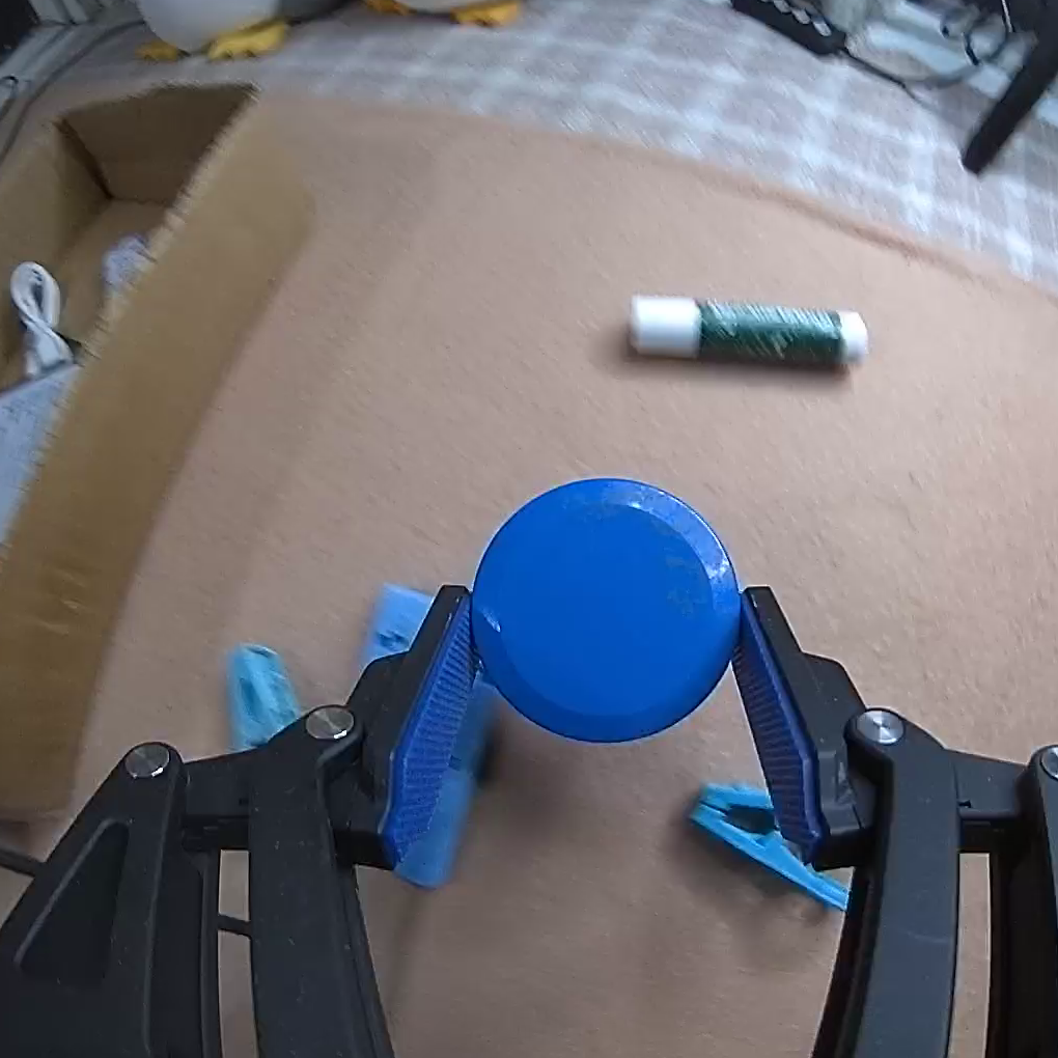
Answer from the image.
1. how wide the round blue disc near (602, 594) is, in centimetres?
4.8 cm
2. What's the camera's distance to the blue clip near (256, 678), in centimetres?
14.6 cm
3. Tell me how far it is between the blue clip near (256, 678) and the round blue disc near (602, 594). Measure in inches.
4.2 in
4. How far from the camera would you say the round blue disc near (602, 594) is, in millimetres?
112 mm
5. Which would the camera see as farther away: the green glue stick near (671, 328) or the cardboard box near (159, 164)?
the cardboard box
